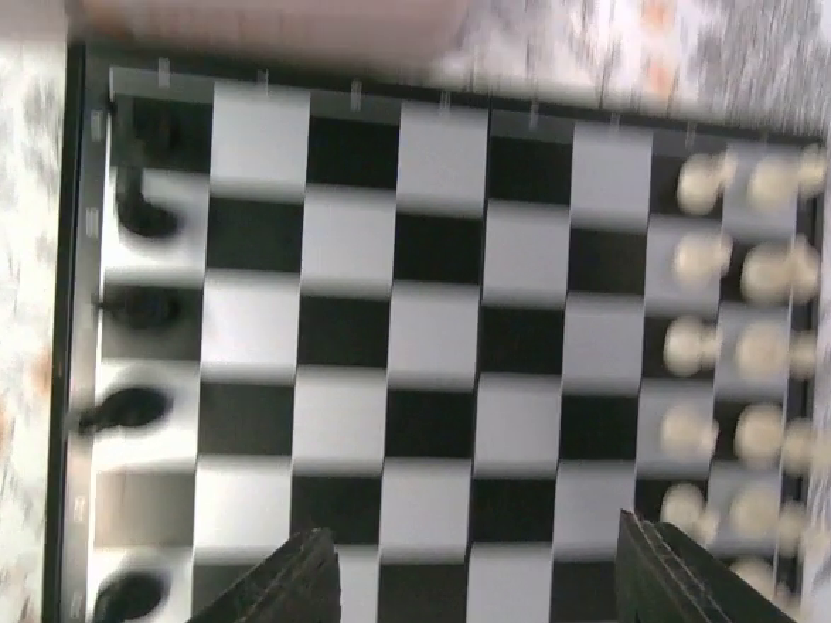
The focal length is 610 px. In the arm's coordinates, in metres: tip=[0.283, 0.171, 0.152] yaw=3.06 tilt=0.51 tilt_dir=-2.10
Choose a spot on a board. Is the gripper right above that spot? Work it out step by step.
Board: at (407, 364)
Spot straight below the gripper: (413, 443)
Error right in the picture ≈ -0.001 m
Error up in the picture ≈ 0.028 m
Picture right, in the arm's axes = (cos(yaw), sin(yaw)) = (cos(3.06), sin(3.06)) = (-0.997, 0.082)
Picture up, in the arm's axes = (-sin(yaw), cos(yaw)) = (-0.082, -0.997)
Move = error right × picture right + error up × picture up = -0.001 × (-0.997, 0.082) + 0.028 × (-0.082, -0.997) = (-0.001, -0.028) m
Goal = tip + move = (0.283, 0.171) + (-0.001, -0.028) = (0.282, 0.143) m
Length of the move = √((-0.001)² + (-0.028)²) = 0.028 m
Lined up (within 0.02 m)? 0.028 ≥ 0.02, so no
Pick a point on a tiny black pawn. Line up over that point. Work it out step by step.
Tiny black pawn: at (132, 595)
Spot straight below the gripper: (413, 443)
Error right in the picture ≈ -0.093 m
Error up in the picture ≈ -0.046 m
Picture right, in the arm's axes = (cos(yaw), sin(yaw)) = (cos(3.06), sin(3.06)) = (-0.997, 0.082)
Picture up, in the arm's axes = (-sin(yaw), cos(yaw)) = (-0.082, -0.997)
Move = error right × picture right + error up × picture up = -0.093 × (-0.997, 0.082) + (-0.046) × (-0.082, -0.997) = (0.096, 0.038) m
Goal = tip + move = (0.283, 0.171) + (0.096, 0.038) = (0.379, 0.209) m
Length of the move = √(0.096² + 0.038²) = 0.103 m
Lined up to begin with (within 0.02 m)? 0.103 ≥ 0.02, so no
